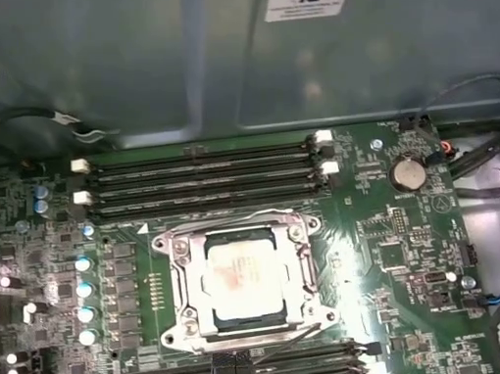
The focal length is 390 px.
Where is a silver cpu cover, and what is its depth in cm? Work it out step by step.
Location: (244, 278)
Opposite edges: (173, 293), (314, 269)
Apparent size = √((314 - 173)² + (293 - 269)²) = 143 px
Actual size ≈ 8.3 cm
Distance = focal length · actual size / apparent size = 390 · 8.3 / 143 = 22.6 cm
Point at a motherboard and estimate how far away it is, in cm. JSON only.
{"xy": [111, 268], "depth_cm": 23.0}
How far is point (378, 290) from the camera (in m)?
0.231
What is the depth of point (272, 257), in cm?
22.6
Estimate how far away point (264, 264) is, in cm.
22.5
